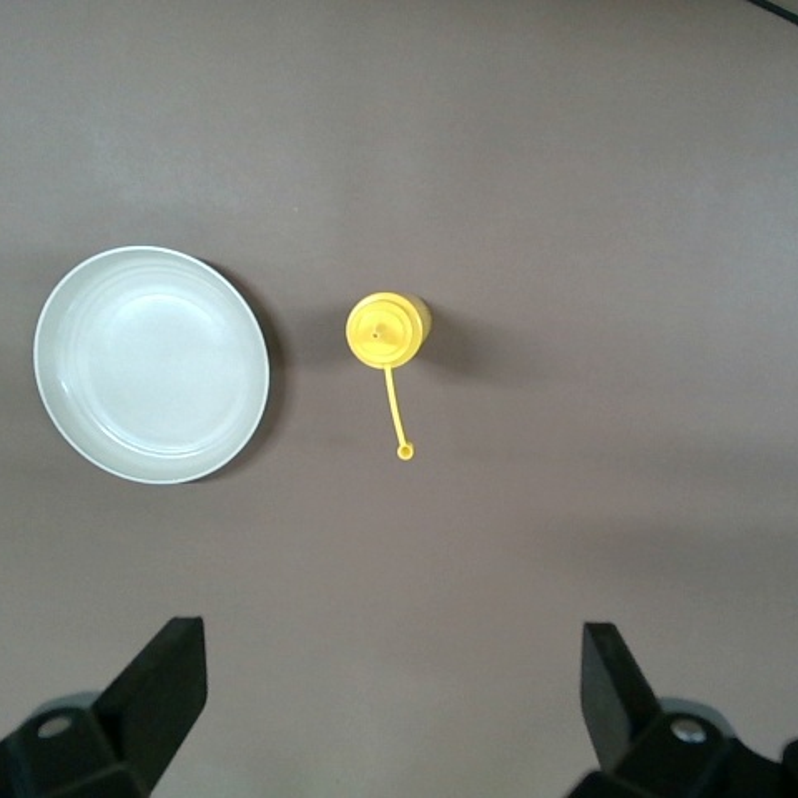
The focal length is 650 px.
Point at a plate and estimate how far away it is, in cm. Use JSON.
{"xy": [150, 353], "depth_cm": 54.6}
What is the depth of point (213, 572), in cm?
58.5
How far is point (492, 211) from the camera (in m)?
0.519
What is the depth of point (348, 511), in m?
0.568
